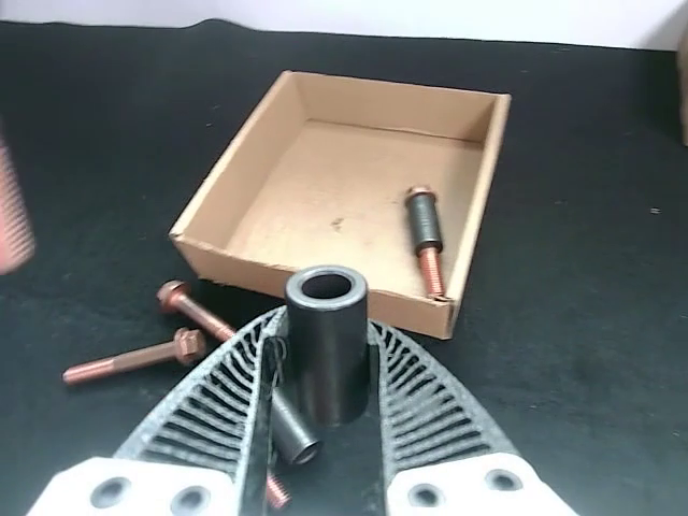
i wonder if the black sleeve is wider than 0.039 m
True or false?
Answer:
False
How long is it, the black sleeve? A rough figure will do.
Answer:
It measures roughly 0.04 m.
